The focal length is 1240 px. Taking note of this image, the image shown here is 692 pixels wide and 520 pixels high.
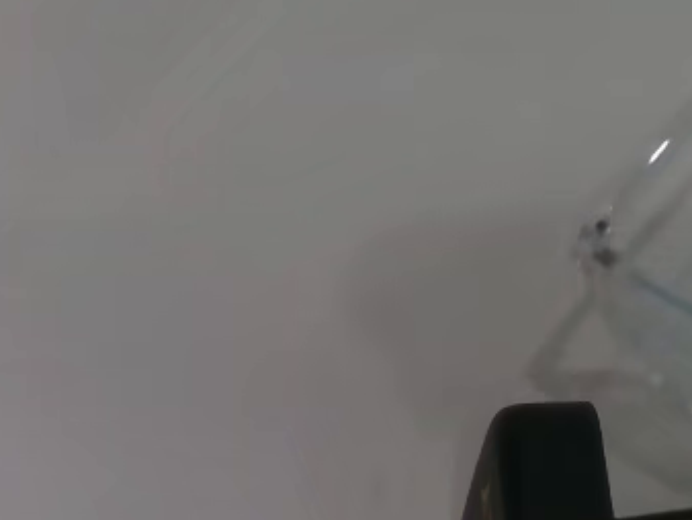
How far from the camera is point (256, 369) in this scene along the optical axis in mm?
319

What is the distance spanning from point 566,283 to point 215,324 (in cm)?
9.1

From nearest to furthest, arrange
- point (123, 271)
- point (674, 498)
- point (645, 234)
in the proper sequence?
point (674, 498) < point (645, 234) < point (123, 271)

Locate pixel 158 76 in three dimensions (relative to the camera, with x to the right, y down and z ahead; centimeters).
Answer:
(-5.8, -5.7, 38.4)

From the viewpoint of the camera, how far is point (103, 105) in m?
0.385

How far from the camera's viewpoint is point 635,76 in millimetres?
333

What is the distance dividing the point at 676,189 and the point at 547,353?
0.175 feet

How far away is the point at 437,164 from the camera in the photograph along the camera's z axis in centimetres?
33.6

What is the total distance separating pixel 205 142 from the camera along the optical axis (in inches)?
14.34

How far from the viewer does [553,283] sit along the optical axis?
1.011 ft

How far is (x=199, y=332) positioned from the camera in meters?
0.330

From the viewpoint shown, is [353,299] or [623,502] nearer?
[623,502]

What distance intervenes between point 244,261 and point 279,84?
61mm

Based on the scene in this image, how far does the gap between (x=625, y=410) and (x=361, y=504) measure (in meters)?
0.064

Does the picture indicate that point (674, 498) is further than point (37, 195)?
No

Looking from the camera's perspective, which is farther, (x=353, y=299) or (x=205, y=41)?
(x=205, y=41)

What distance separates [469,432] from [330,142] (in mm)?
99

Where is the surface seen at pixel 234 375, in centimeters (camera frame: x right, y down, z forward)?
(-2.9, 3.0, 32.0)

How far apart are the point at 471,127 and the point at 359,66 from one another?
43 mm

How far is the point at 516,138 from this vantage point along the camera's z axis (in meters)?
0.334

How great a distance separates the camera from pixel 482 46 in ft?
1.160

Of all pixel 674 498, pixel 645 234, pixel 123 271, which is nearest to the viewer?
pixel 674 498

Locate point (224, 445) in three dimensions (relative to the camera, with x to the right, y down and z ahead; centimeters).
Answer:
(-3.0, 4.6, 31.0)
